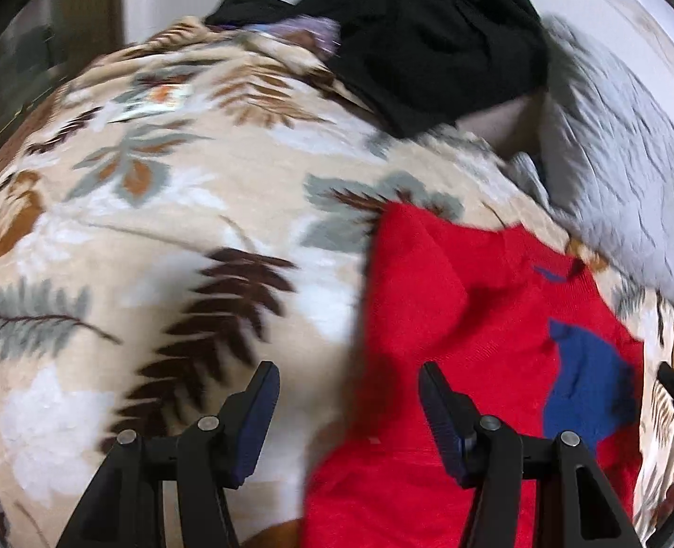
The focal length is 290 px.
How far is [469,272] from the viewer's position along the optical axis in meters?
0.213

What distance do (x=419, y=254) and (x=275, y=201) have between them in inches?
4.61

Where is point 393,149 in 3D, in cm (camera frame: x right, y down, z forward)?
(6.2, -14.0, 29.9)

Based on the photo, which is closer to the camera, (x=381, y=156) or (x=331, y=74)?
(x=381, y=156)

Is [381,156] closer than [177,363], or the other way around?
[177,363]

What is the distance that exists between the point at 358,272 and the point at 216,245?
0.335 feet

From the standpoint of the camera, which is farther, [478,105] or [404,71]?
[478,105]

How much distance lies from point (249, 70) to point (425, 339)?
379 millimetres

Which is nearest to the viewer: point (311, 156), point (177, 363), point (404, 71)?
point (177, 363)

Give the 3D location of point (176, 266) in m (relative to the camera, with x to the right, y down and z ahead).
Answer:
(-0.108, -0.007, 0.174)

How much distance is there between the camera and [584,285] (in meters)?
0.240

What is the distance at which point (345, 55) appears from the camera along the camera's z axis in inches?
12.74

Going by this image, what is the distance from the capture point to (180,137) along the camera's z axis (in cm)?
23.5

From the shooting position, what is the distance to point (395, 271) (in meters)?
0.180

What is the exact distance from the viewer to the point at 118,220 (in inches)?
7.08

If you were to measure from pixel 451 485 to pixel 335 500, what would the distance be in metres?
0.073

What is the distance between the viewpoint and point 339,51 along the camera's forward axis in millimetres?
332

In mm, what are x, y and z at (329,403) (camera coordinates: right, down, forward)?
(-5, 74, 153)

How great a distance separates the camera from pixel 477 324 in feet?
0.552

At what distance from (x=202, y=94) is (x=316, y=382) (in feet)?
1.120

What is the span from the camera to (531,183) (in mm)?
302

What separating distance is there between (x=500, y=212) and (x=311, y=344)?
0.257 metres

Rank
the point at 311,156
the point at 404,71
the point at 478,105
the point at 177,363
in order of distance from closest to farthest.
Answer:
the point at 177,363
the point at 311,156
the point at 404,71
the point at 478,105
